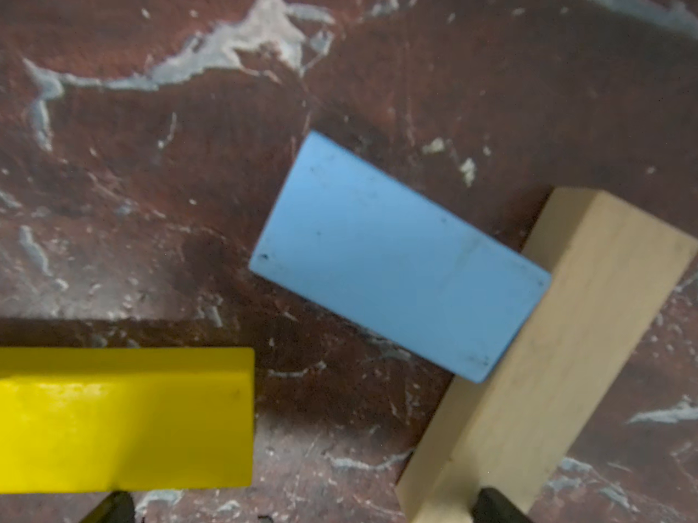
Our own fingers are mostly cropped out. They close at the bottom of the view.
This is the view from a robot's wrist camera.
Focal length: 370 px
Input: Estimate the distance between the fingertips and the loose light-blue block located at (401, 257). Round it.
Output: 6cm
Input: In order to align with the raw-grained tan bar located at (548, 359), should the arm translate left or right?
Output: right
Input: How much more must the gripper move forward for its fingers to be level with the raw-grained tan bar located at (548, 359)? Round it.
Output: 1cm
